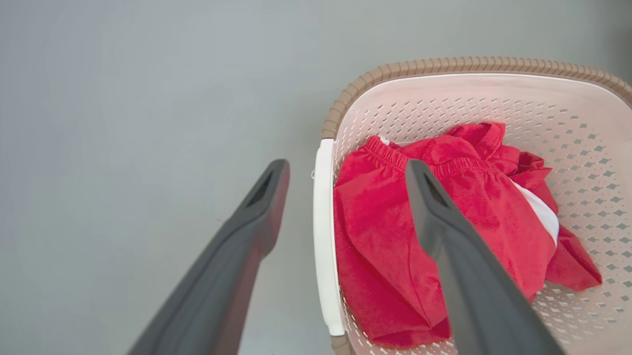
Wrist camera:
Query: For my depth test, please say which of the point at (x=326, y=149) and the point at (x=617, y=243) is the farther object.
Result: The point at (x=617, y=243)
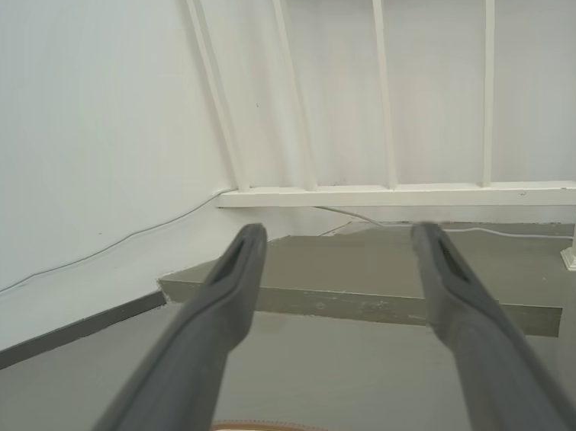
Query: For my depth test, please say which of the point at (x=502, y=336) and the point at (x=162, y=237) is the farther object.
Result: The point at (x=162, y=237)
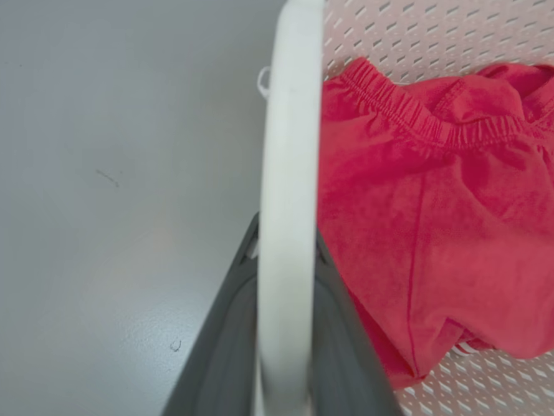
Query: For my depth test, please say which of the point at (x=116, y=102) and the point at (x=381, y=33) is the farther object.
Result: The point at (x=116, y=102)
